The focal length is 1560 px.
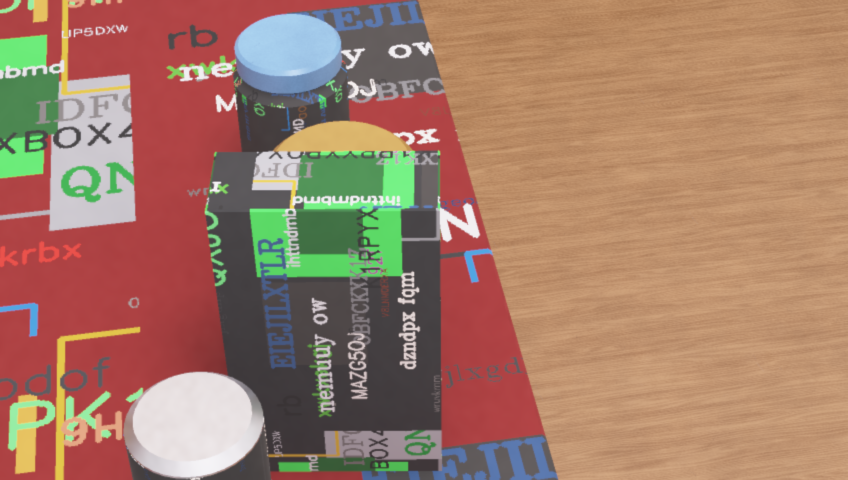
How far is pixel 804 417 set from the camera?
1.921 m

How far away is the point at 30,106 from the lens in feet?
3.156

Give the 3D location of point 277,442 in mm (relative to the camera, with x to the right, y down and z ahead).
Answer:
(-68, 94, 729)

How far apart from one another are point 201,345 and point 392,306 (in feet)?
0.567

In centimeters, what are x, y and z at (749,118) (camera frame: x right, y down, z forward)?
(49.3, -18.4, 236.9)

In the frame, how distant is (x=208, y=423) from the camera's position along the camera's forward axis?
590 millimetres

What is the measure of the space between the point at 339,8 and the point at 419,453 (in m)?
0.400

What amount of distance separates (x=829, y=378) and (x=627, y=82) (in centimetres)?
66.0

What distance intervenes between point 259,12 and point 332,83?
24.2 centimetres

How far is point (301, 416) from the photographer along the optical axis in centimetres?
71.7

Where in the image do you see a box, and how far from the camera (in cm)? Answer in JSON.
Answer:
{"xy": [333, 302], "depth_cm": 66.8}

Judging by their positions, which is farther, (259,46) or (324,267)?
(259,46)

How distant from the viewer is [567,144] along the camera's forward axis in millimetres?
2327

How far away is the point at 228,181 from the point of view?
0.648 metres

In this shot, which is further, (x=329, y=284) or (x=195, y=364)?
(x=195, y=364)

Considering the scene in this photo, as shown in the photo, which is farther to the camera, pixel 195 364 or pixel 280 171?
pixel 195 364

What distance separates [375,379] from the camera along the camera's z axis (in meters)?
0.700

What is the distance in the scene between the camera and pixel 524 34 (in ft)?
8.340
